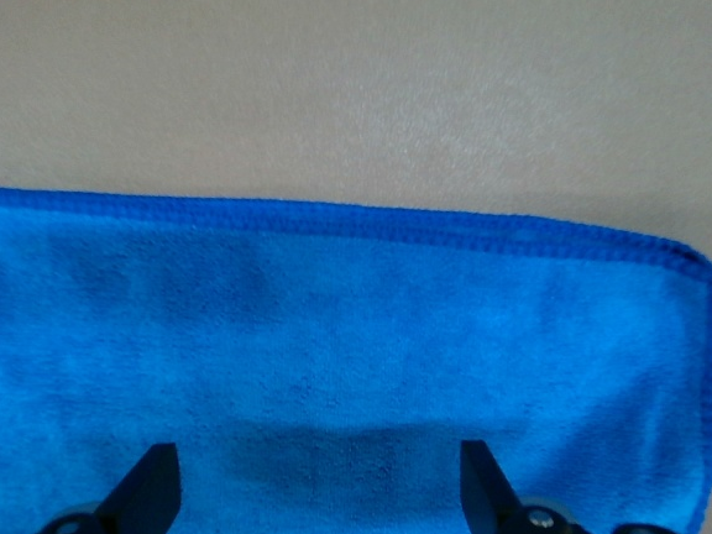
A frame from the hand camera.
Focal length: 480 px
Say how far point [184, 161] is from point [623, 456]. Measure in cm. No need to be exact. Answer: Point [184, 161] and point [623, 456] are 18 cm apart.
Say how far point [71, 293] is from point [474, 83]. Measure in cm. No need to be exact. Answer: Point [71, 293] and point [474, 83] are 14 cm apart.
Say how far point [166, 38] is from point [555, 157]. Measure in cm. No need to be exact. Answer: Point [166, 38] and point [555, 157] are 13 cm apart.
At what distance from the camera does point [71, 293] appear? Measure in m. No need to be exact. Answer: The z-distance from the camera to point [71, 293] is 0.15 m.
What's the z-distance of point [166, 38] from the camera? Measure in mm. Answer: The depth of point [166, 38] is 146 mm.
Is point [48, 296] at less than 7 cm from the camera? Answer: nope
